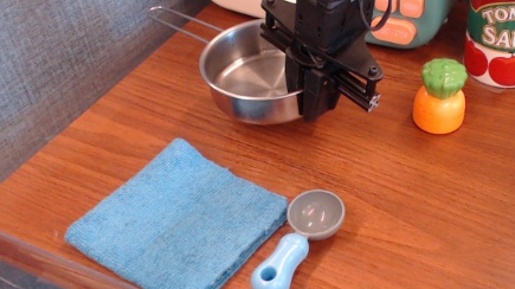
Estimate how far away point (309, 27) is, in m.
0.448
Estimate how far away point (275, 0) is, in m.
0.478
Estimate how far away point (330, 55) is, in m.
0.452
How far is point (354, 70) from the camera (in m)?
0.447
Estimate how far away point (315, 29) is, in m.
0.444
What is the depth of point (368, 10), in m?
0.462
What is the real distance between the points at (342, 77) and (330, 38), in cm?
2.9
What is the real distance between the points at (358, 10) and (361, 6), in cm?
0.3
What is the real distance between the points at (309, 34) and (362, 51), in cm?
3.5
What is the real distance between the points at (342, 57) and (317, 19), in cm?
2.9
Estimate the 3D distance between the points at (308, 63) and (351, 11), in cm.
5.1
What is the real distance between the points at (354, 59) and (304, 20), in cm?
3.9
